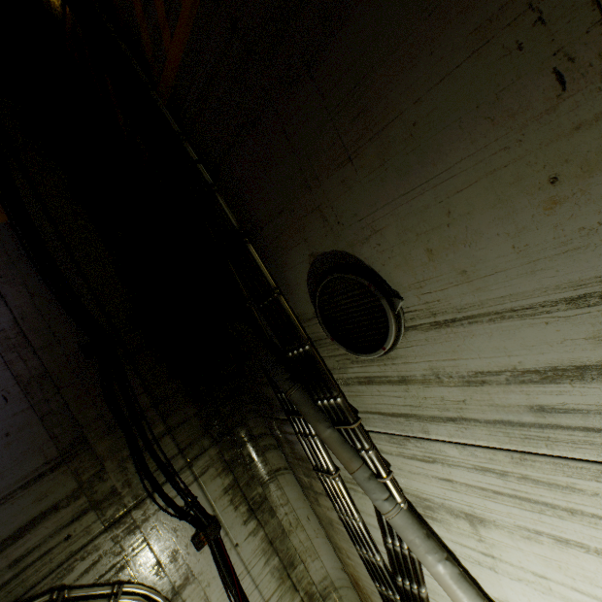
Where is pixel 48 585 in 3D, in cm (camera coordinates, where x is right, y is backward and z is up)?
(-276, -335, -310)

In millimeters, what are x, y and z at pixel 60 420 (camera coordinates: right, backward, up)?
(-2900, -3718, -1449)

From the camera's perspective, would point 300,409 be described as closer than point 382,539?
Yes

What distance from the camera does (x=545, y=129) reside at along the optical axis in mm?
1381

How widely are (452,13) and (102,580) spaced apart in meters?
5.93

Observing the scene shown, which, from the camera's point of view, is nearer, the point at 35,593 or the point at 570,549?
the point at 570,549

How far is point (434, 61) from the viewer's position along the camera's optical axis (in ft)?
5.11

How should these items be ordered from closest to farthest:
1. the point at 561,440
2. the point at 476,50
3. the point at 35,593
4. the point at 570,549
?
the point at 476,50, the point at 561,440, the point at 570,549, the point at 35,593

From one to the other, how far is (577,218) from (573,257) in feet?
0.60

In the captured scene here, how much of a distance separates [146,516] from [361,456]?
9.92 ft

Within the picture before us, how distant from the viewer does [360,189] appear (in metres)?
2.11

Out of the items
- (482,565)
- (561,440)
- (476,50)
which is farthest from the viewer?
(482,565)

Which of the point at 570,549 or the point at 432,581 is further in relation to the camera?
the point at 432,581

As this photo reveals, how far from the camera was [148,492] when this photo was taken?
13.2 ft

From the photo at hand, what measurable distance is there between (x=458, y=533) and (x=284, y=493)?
9.91ft

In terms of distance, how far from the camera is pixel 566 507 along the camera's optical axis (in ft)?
6.58

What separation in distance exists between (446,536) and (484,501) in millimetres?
819

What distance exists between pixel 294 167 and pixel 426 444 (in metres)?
2.53

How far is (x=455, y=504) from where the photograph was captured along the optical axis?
2.68 metres

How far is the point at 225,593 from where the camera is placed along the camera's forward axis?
4.32 m

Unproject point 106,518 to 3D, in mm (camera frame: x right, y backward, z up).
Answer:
(-2380, -3758, -2667)

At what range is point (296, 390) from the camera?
335 centimetres

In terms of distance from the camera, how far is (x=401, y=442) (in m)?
2.85
